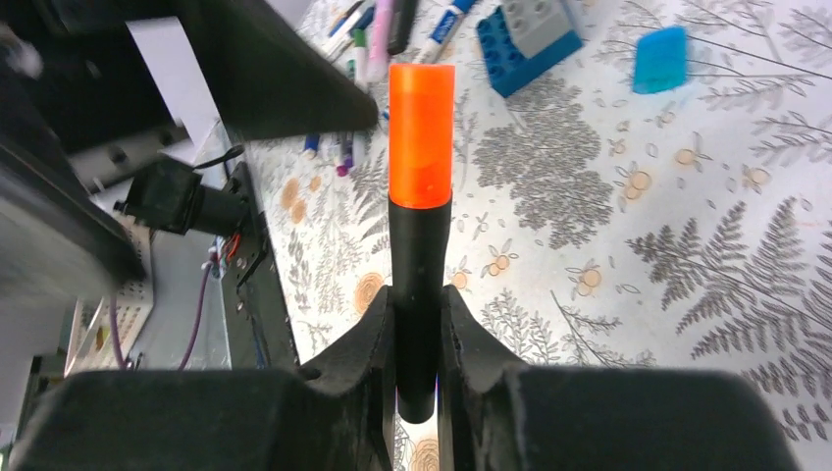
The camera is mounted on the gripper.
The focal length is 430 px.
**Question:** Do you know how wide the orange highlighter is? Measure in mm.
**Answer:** I'd say 14 millimetres.

